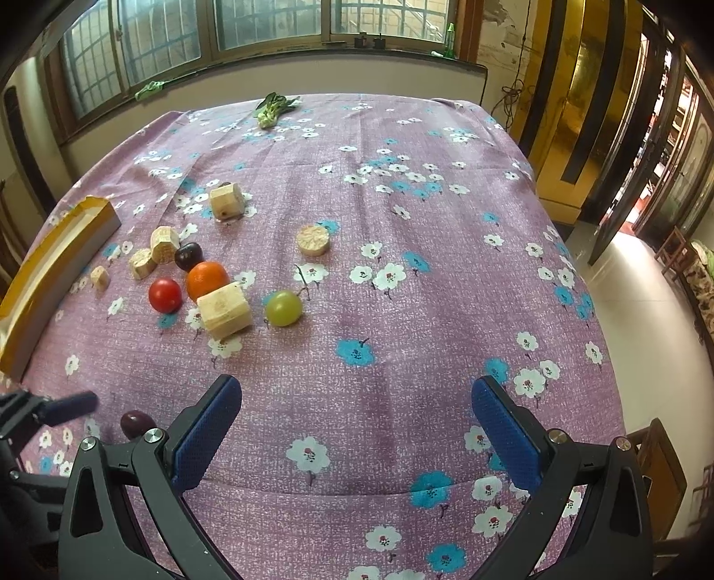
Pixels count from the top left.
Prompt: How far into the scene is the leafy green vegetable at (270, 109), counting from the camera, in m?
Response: 0.443

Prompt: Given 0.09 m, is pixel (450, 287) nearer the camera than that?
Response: No.

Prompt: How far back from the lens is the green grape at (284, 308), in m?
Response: 0.184

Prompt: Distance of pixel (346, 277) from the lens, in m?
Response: 0.219

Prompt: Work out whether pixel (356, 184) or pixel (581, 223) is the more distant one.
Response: pixel (581, 223)

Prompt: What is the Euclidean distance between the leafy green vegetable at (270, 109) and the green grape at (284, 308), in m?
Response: 0.484

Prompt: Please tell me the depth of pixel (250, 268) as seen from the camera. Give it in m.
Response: 0.224

